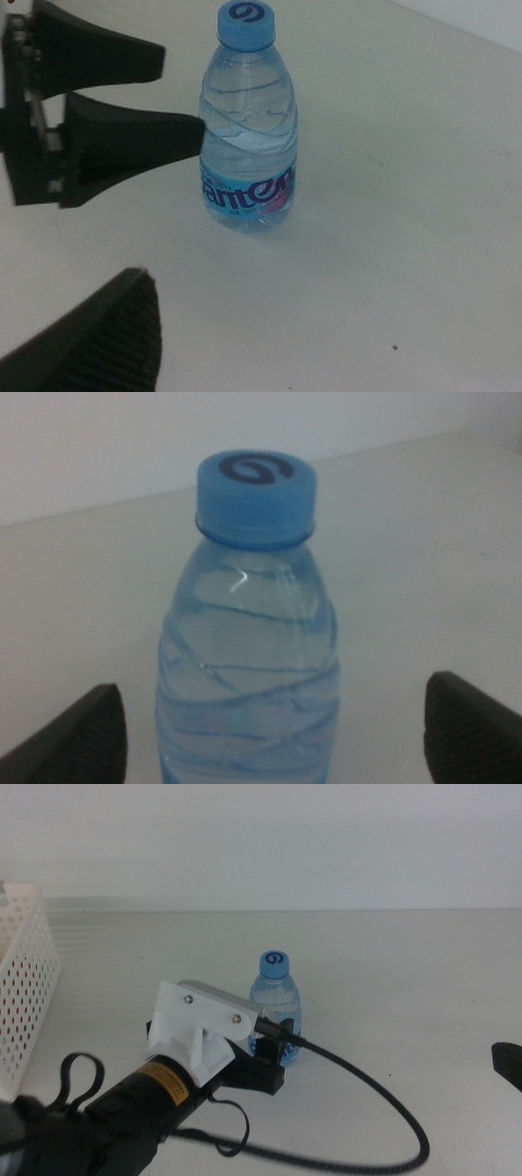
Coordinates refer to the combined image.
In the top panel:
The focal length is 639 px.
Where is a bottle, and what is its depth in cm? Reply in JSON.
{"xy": [249, 119], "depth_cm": 38.4}
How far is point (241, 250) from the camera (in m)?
0.446
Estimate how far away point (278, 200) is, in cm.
44.0
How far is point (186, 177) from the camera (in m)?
0.493
